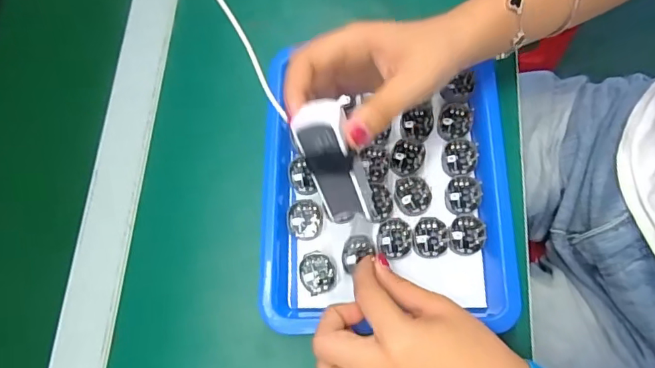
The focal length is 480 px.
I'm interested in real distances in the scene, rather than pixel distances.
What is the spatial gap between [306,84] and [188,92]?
0.540 feet

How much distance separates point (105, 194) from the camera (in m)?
0.372

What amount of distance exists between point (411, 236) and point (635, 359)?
234 millimetres

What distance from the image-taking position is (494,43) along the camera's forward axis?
0.326 metres

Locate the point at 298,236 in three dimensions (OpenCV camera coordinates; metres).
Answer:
(-0.021, 0.038, 0.351)

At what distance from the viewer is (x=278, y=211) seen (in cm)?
36.2

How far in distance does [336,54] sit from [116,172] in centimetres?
20.8

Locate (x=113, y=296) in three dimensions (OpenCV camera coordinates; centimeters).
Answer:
(-15.5, 8.2, 34.4)

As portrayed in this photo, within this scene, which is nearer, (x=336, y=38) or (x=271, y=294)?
(x=336, y=38)

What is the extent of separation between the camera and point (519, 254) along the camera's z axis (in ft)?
1.123

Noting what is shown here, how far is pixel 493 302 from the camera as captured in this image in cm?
32.3

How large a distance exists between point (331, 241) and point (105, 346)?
17.4 centimetres

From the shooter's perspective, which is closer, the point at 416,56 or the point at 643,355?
the point at 416,56

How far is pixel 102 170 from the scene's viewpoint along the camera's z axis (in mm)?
379

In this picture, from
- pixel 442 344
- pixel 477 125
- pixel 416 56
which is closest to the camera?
pixel 442 344

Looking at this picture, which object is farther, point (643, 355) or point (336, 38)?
point (643, 355)

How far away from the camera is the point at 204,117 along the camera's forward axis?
1.299 ft

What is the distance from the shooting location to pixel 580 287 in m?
0.447

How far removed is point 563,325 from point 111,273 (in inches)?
14.71

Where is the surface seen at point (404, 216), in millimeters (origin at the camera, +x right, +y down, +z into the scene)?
(57, 24, 349)

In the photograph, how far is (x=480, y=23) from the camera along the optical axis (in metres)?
0.312

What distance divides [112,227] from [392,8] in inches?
12.45

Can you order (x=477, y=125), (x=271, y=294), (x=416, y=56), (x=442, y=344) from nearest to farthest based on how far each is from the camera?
(x=442, y=344)
(x=416, y=56)
(x=271, y=294)
(x=477, y=125)
